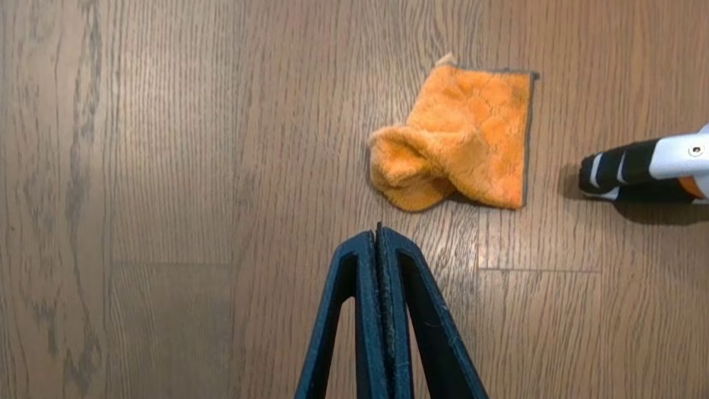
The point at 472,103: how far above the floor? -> 21 mm
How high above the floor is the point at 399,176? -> 57 mm
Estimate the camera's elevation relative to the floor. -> 572 mm
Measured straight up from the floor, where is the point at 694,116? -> 0 mm
